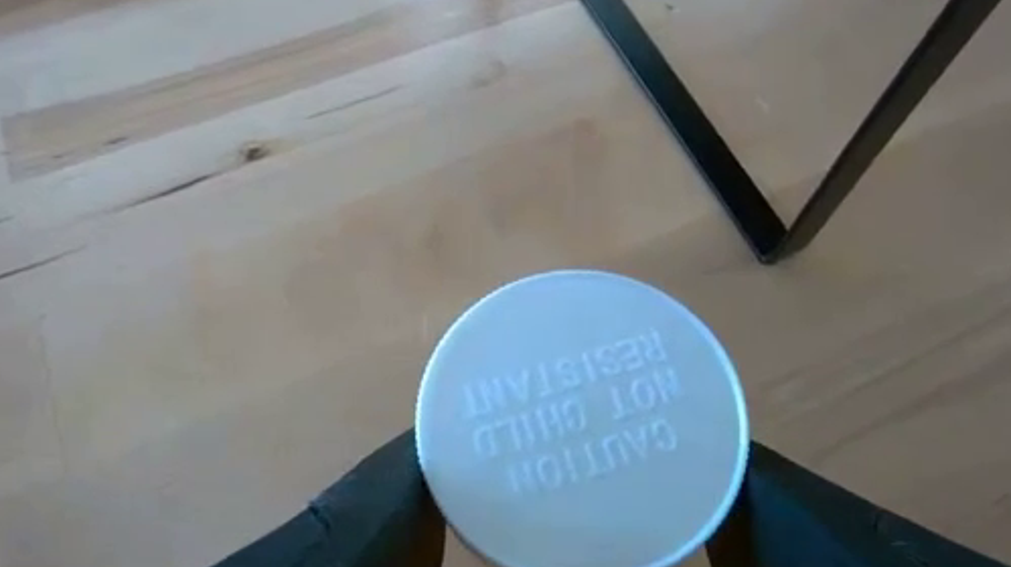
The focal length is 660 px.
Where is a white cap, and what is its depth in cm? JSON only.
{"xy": [584, 416], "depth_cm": 8.7}
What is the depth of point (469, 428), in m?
0.09
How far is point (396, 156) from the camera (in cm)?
17.9
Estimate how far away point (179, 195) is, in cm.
17.4
